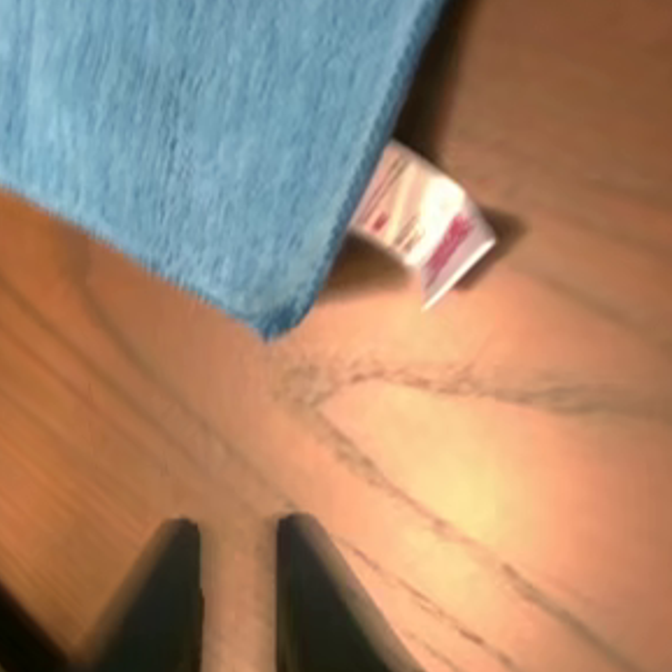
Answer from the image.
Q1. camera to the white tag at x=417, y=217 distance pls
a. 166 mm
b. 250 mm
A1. a

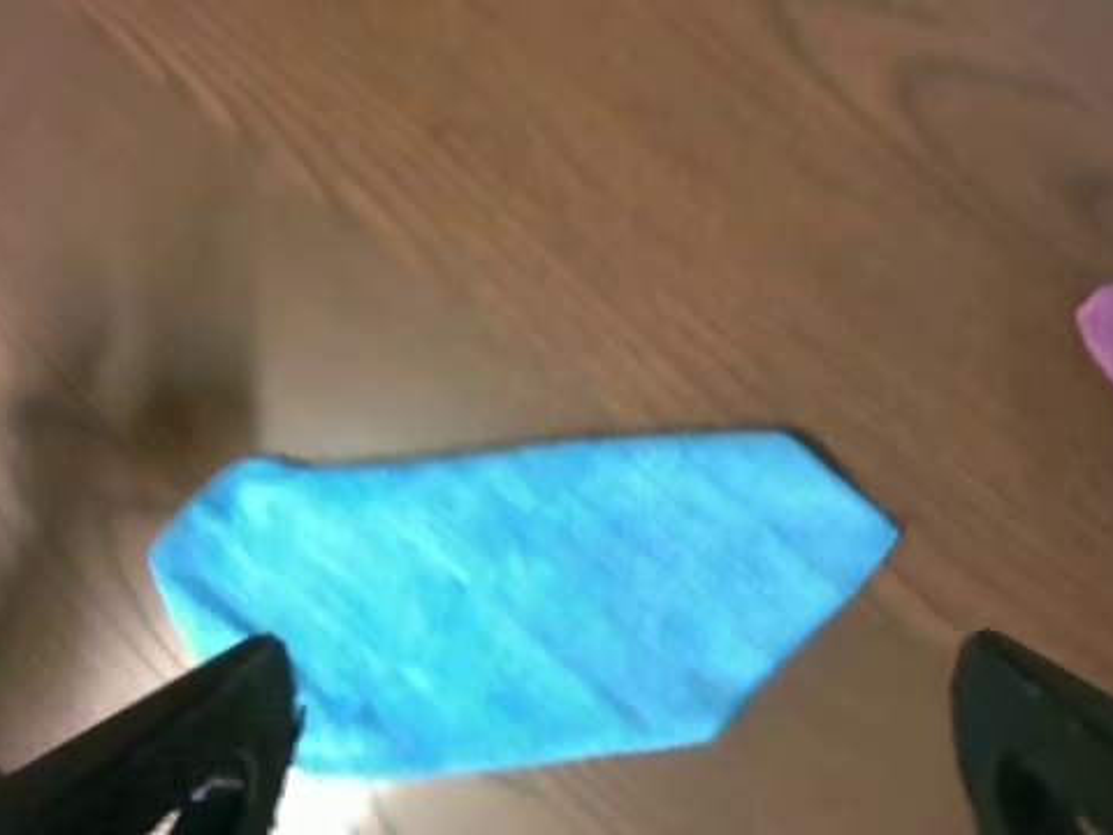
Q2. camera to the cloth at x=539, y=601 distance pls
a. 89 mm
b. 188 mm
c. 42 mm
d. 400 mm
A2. d

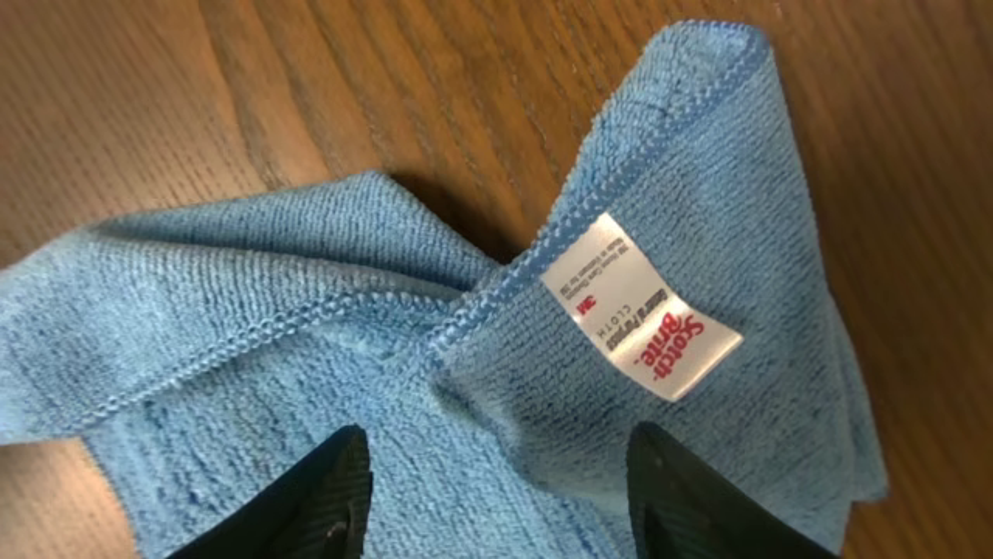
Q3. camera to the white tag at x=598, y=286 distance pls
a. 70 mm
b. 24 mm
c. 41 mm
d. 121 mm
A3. d

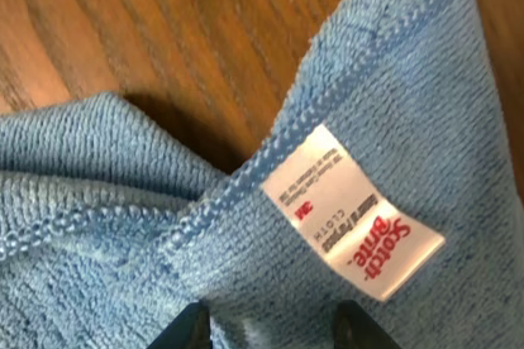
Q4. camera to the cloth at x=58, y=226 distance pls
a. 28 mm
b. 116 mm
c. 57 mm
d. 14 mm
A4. b

